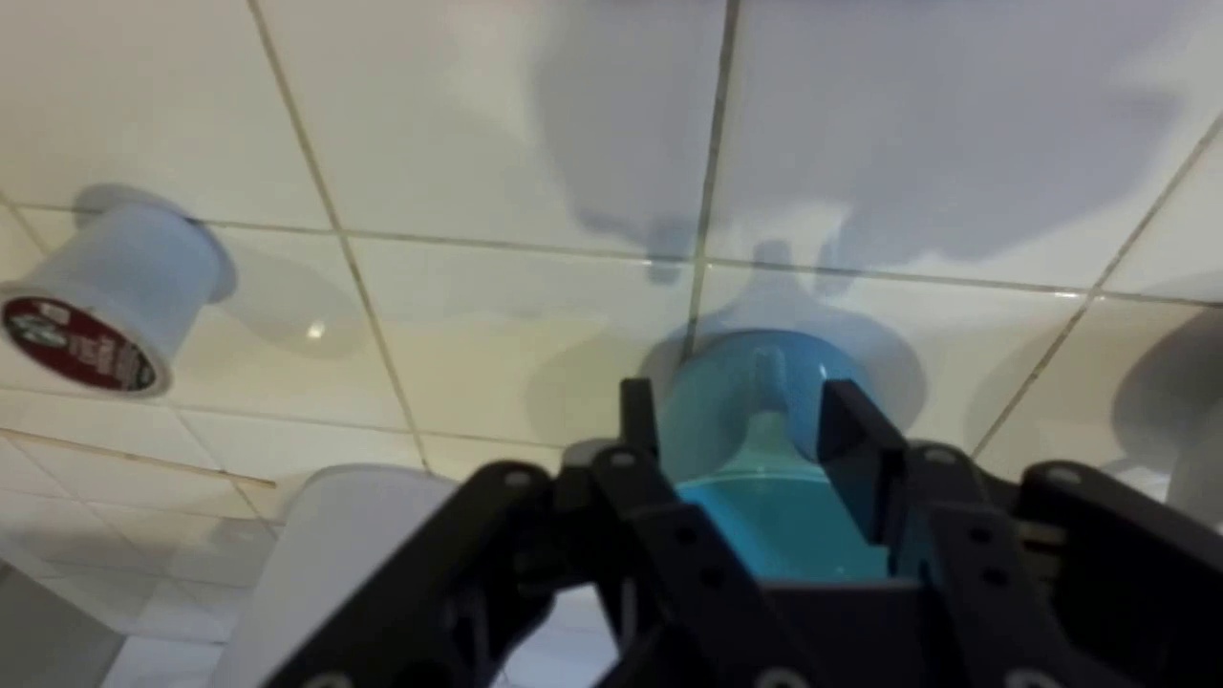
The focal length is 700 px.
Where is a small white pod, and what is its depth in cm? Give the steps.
Location: (139, 267)
Edges: (58, 375), (172, 205)
Size in the image = √((172 - 58)² + (375 - 205)²) = 205 px
True size ≈ 6.0 cm
Depth = focal length × true size / size in the image = 700 × 6.0 / 205 = 20.5 cm
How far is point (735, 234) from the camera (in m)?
0.199
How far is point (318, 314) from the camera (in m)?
0.248
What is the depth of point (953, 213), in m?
0.184
